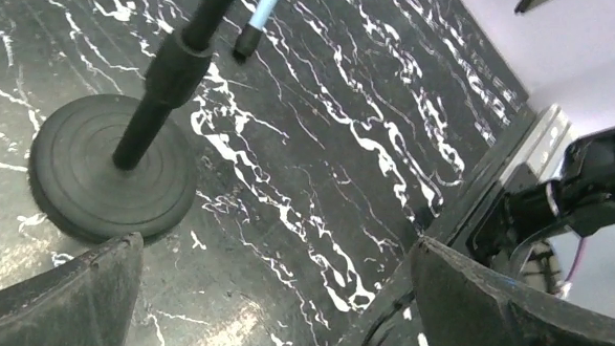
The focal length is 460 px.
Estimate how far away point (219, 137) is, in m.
0.369
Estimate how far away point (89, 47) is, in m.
0.337
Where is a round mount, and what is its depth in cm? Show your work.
Position in the image: (103, 201)
Opposite edges: (29, 174), (195, 160)
Apparent size = √((195 - 29)² + (174 - 160)²) = 167 px
Real size ≈ 10.6 cm
Depth = focal length × real size / apparent size = 460 × 10.6 / 167 = 29.2 cm
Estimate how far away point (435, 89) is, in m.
0.566
